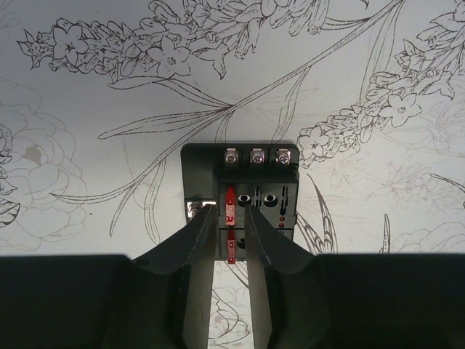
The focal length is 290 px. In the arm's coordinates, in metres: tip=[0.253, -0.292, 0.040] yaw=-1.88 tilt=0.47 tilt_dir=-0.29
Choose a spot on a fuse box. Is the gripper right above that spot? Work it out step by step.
Fuse box: pixel (250, 178)
Where the gripper would land: (222, 195)
Error right in the image ≈ 0.017 m
Error up in the image ≈ 0.011 m
Image right, in the arm's axes = (cos(yaw), sin(yaw)) = (cos(-1.88), sin(-1.88)) = (-0.304, -0.953)
Image up, in the arm's axes = (-sin(yaw), cos(yaw)) = (0.953, -0.304)
Move = error right × image right + error up × image up = 0.017 × (-0.304, -0.953) + 0.011 × (0.953, -0.304) = (0.005, -0.020) m
Target = tip + move = (0.253, -0.292) + (0.005, -0.020) = (0.258, -0.312) m
Distance to move = √(0.005² + (-0.020)²) = 0.021 m
Lined up (within 0.02 m)? 0.021 ≥ 0.02, so no
